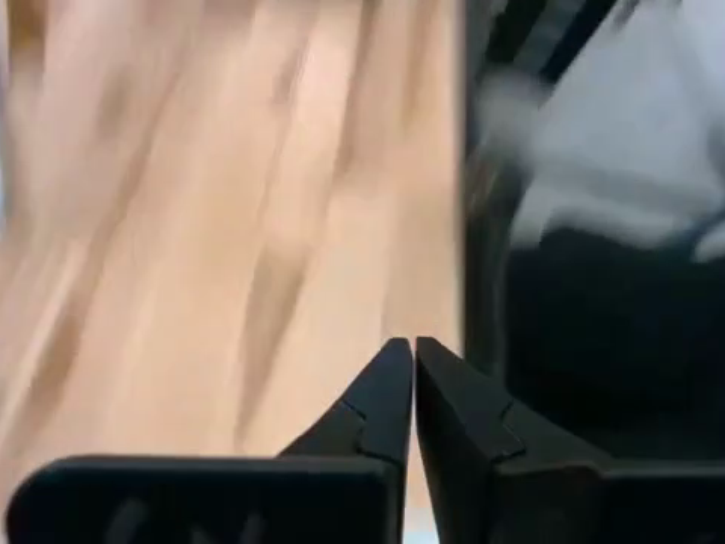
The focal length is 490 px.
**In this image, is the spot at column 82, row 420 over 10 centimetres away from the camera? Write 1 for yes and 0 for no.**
1

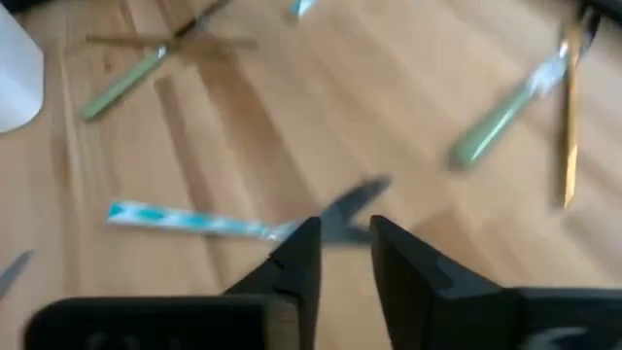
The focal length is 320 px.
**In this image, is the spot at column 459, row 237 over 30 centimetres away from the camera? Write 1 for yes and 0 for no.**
0

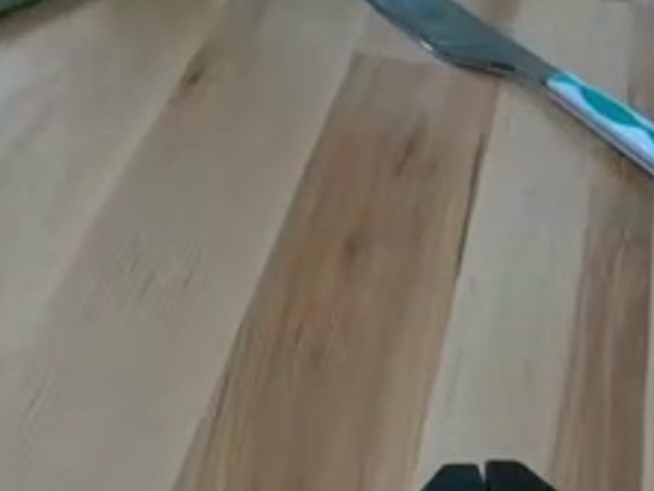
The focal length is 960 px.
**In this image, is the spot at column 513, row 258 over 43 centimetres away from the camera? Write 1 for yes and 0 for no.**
0

